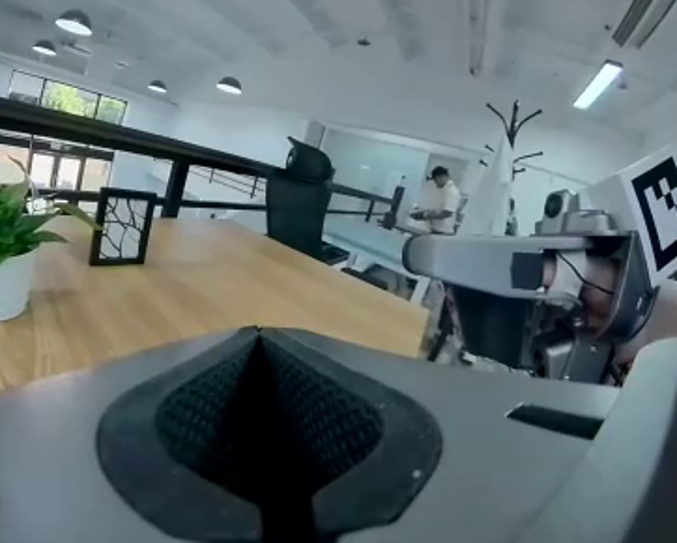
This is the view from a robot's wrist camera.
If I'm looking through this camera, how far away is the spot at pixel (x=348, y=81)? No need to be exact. approximately 15 ft
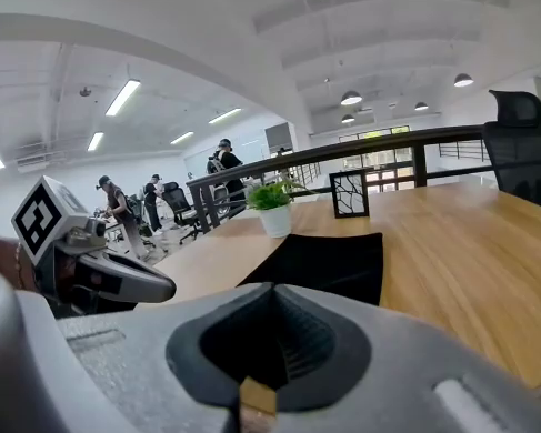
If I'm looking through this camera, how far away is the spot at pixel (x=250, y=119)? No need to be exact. approximately 16 ft
